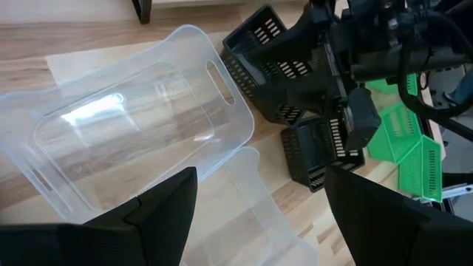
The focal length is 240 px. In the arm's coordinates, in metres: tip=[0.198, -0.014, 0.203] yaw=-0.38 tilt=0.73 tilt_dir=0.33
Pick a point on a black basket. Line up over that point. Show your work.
Black basket: at (314, 140)
Spot straight below the gripper: (146, 166)
Offset right in the image: about 0.302 m
Offset up in the image: about 0.043 m
Image right, in the arm's axes = (cos(yaw), sin(yaw)) = (cos(-0.38), sin(-0.38)) = (0.929, -0.371)
Image up, in the arm's axes = (-sin(yaw), cos(yaw)) = (0.371, 0.929)
Move = offset right * image right + offset up * image up = 0.302 * (0.929, -0.371) + 0.043 * (0.371, 0.929) = (0.297, -0.072) m
Goal = tip + move = (0.198, -0.014) + (0.297, -0.072) = (0.495, -0.086) m
Distance to move = sqrt(0.297^2 + (-0.072)^2) = 0.306 m
Lined up already (within 0.02 m)? 0.306 >= 0.02, so no
